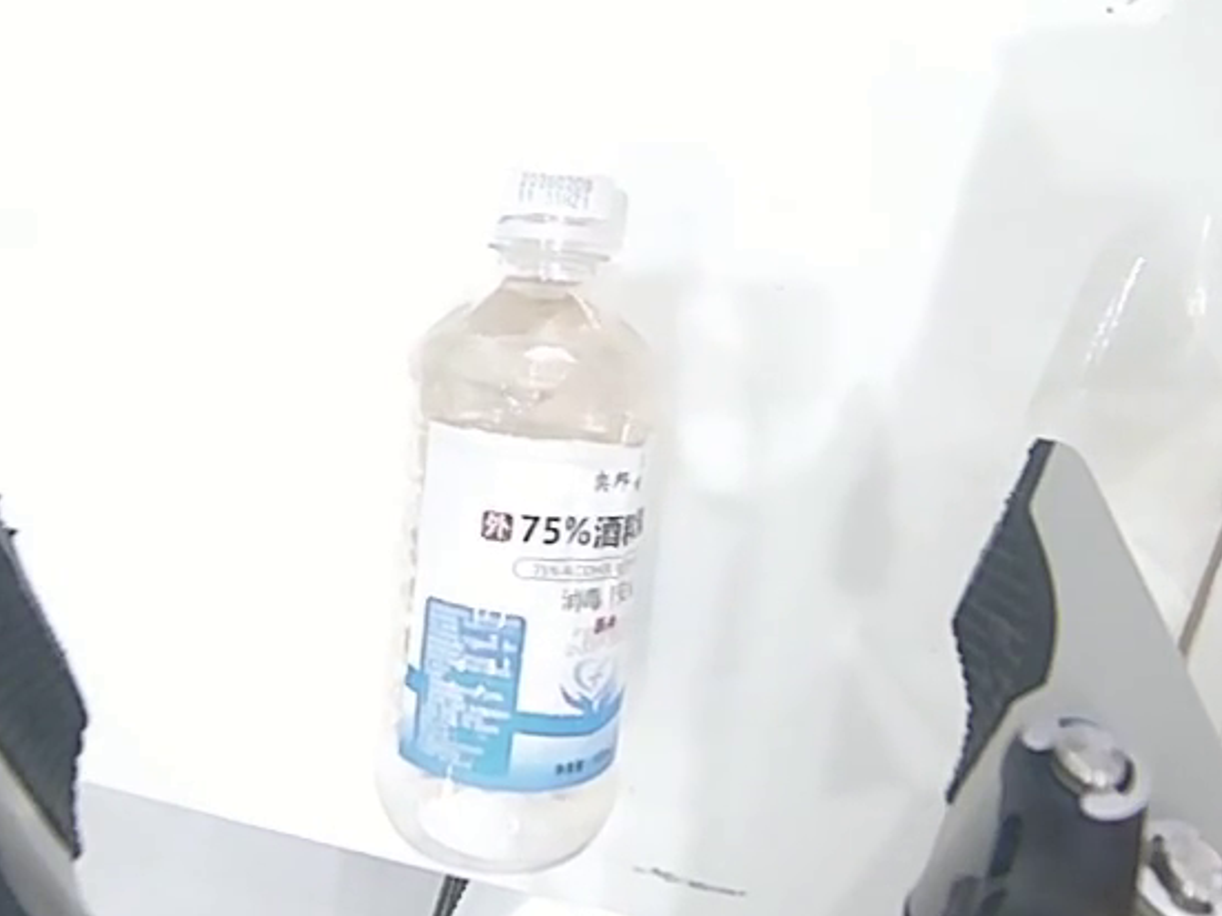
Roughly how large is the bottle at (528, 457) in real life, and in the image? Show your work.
Real size: about 17.9 cm
Endpoints: (499, 869), (549, 175)
Size in the image = sqrt((549 - 499)^2 + (869 - 175)^2) = 696 px
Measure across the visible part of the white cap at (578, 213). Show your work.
Real size: about 2.9 cm
Endpoints: (507, 203), (623, 220)
Size in the image = sqrt((623 - 507)^2 + (220 - 203)^2) = 117 px
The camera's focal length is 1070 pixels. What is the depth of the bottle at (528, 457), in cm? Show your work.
Distance from the camera = focal length * real size / size in the image = 1070 * 17.9 / 696 = 27.5 cm
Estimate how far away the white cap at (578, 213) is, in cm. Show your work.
Distance from the camera = focal length * real size / size in the image = 1070 * 2.9 / 117 = 26.5 cm
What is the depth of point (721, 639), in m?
0.324
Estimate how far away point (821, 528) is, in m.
0.315
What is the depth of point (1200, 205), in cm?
29.0
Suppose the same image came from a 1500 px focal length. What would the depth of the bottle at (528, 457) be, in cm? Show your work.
Distance from the camera = focal length * real size / size in the image = 1500 * 17.9 / 696 = 38.6 cm
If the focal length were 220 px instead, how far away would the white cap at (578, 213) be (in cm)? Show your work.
Distance from the camera = focal length * real size / size in the image = 220 * 2.9 / 117 = 5.5 cm
